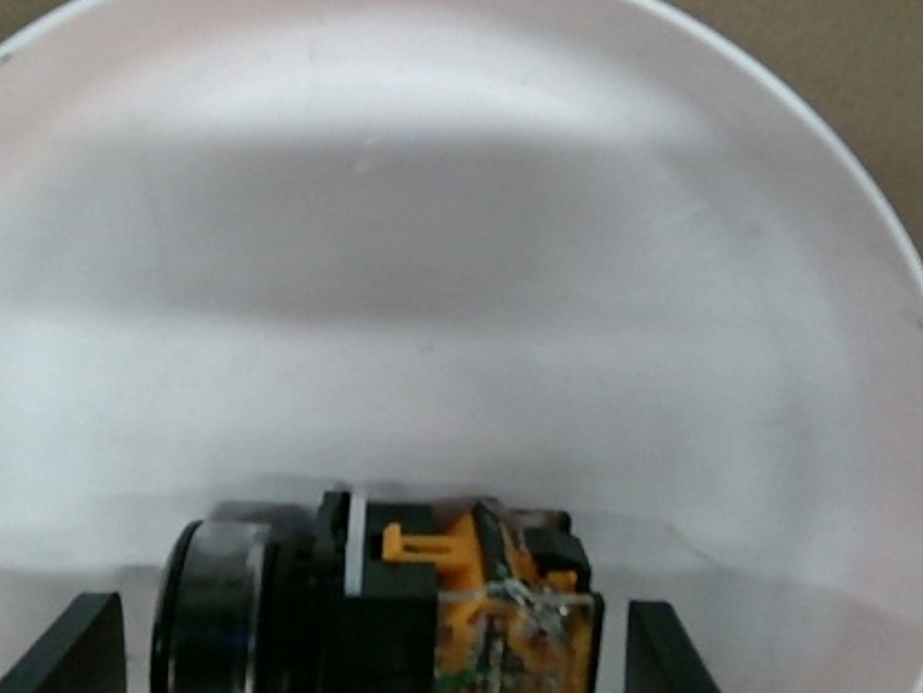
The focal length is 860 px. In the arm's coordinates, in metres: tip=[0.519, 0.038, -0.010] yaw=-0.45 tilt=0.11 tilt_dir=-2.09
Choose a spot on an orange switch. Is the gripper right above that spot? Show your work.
Orange switch: pixel (390, 634)
Going straight down, the gripper lands at: (382, 620)
Gap right in the image ≈ 0.004 m
Gap up in the image ≈ 0.019 m
Image right, in the arm's axes = (cos(yaw), sin(yaw)) = (cos(-0.45), sin(-0.45)) = (0.900, -0.435)
Image up, in the arm's axes = (-sin(yaw), cos(yaw)) = (0.435, 0.900)
Move = gap right * image right + gap up * image up = 0.004 * (0.900, -0.435) + 0.019 * (0.435, 0.900) = (0.012, 0.015) m
Goal = tip + move = (0.519, 0.038) + (0.012, 0.015) = (0.531, 0.053) m
Distance to move = sqrt(0.012^2 + 0.015^2) = 0.019 m
Lined up (within 0.02 m)? 0.019 < 0.02, so yes
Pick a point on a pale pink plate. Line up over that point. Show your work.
Pale pink plate: pixel (368, 218)
Going straight down, the gripper lands at: (382, 620)
Gap right in the image ≈ 0.001 m
Gap up in the image ≈ 0.078 m
Image right, in the arm's axes = (cos(yaw), sin(yaw)) = (cos(-0.45), sin(-0.45)) = (0.900, -0.435)
Image up, in the arm's axes = (-sin(yaw), cos(yaw)) = (0.435, 0.900)
Move = gap right * image right + gap up * image up = 0.001 * (0.900, -0.435) + 0.078 * (0.435, 0.900) = (0.035, 0.070) m
Goal = tip + move = (0.519, 0.038) + (0.035, 0.070) = (0.554, 0.108) m
Distance to move = sqrt(0.035^2 + 0.070^2) = 0.078 m
Already lined up (within 0.02 m)? 0.078 >= 0.02, so no
